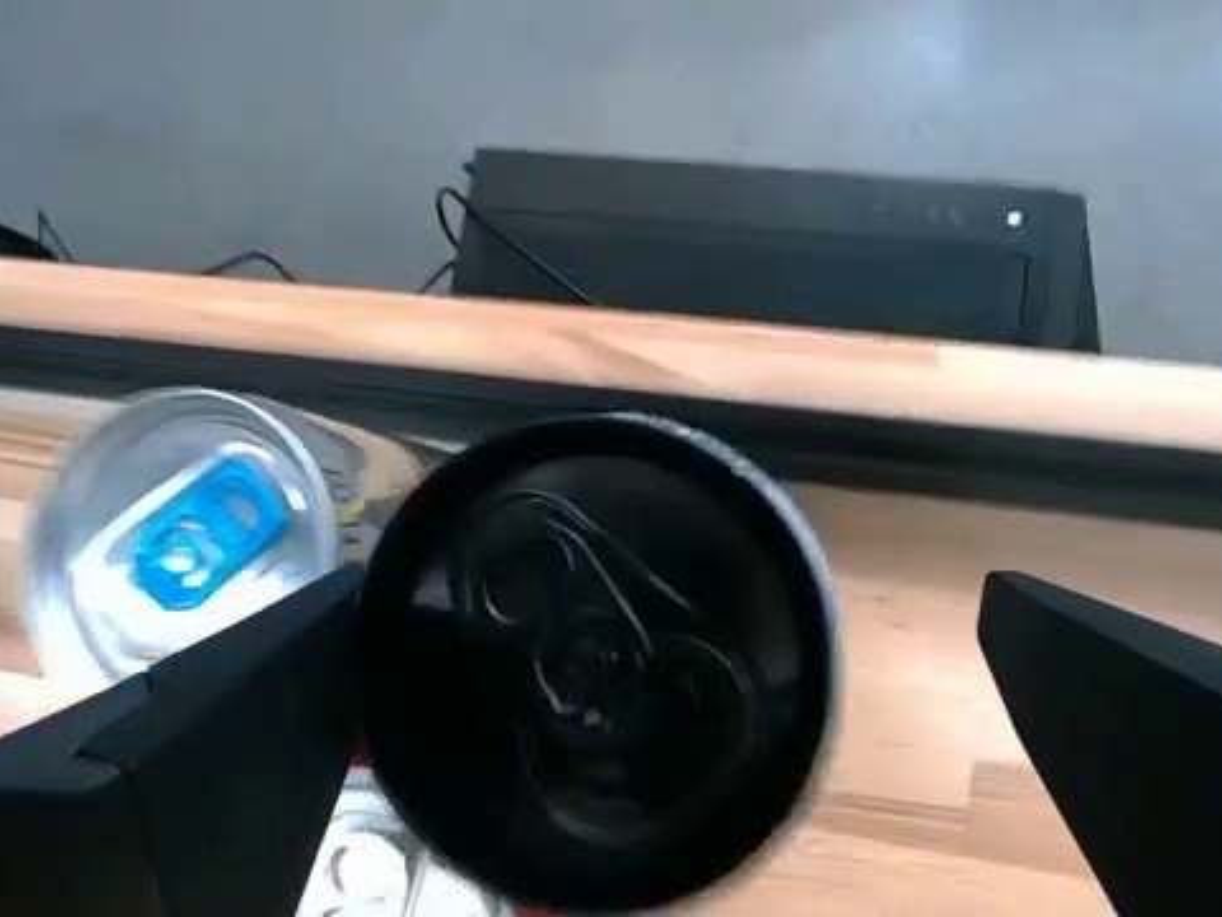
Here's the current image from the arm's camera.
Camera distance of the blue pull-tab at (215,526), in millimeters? around 122 mm
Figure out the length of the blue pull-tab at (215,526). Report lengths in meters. around 0.025 m
